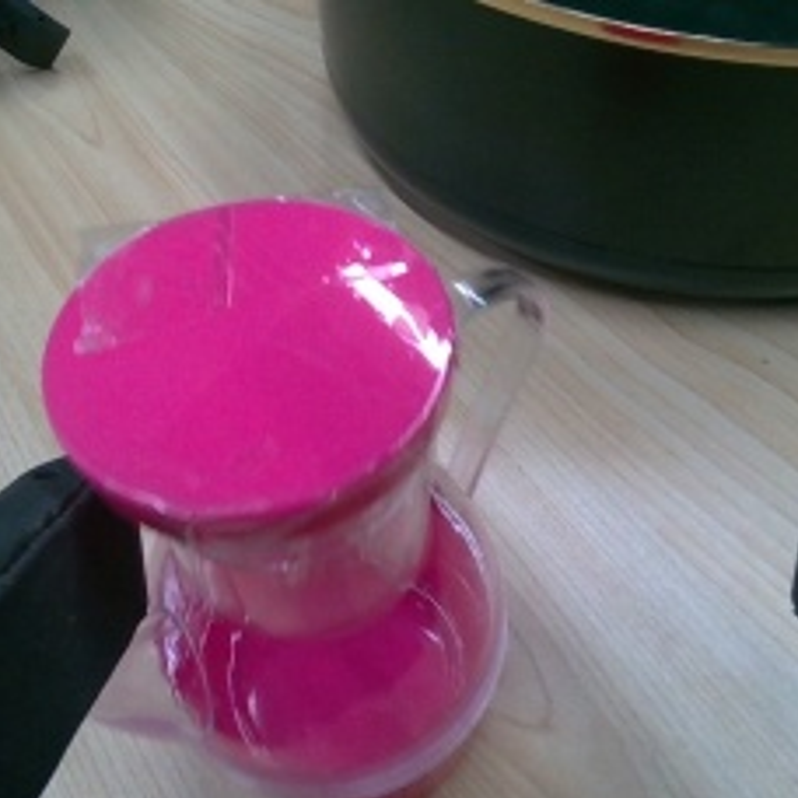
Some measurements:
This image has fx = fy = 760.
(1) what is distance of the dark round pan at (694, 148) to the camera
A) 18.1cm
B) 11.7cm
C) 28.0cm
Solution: A)
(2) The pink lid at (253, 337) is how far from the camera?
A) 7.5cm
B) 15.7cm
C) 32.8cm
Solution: A)
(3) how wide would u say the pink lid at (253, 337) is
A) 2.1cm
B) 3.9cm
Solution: B)
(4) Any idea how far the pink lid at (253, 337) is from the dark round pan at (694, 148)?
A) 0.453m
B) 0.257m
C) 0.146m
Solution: C)
